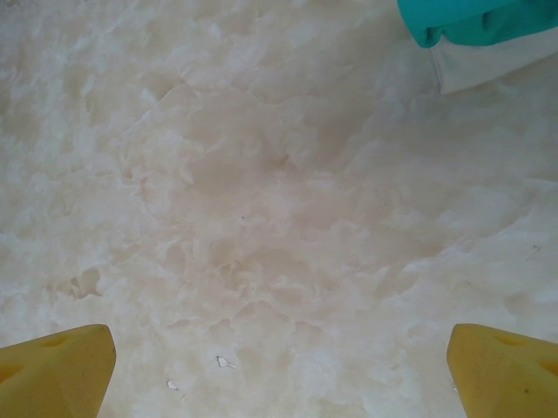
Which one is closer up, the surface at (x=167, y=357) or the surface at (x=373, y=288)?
The surface at (x=373, y=288)

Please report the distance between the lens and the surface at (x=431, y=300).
Around 20.2 centimetres

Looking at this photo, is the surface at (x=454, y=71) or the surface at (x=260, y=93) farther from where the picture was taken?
The surface at (x=260, y=93)

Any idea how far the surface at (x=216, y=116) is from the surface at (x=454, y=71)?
Around 17.6 centimetres

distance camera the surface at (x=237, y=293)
Around 25.4 centimetres

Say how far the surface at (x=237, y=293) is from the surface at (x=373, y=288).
Around 9.8 centimetres

